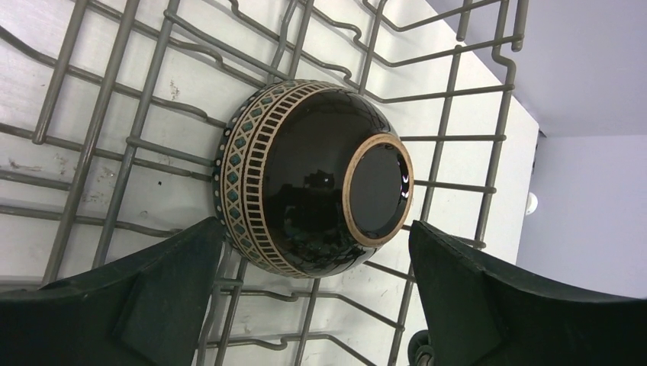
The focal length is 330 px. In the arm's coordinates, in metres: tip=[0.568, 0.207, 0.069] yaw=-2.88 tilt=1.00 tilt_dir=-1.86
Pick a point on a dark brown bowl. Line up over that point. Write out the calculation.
Dark brown bowl: at (320, 179)
Where the gripper would land: (314, 222)
Error right in the picture ≈ -0.005 m
Error up in the picture ≈ 0.020 m
Picture right, in the arm's axes = (cos(yaw), sin(yaw)) = (cos(-2.88), sin(-2.88)) = (-0.966, -0.259)
Picture up, in the arm's axes = (-sin(yaw), cos(yaw)) = (0.259, -0.966)
Move = error right * picture right + error up * picture up = -0.005 * (-0.966, -0.259) + 0.020 * (0.259, -0.966) = (0.010, -0.018) m
Target = tip + move = (0.568, 0.207) + (0.010, -0.018) = (0.578, 0.189) m
Distance to move = sqrt(0.010^2 + (-0.018)^2) = 0.021 m
Lined up to begin with (within 0.02 m)? 0.021 >= 0.02, so no
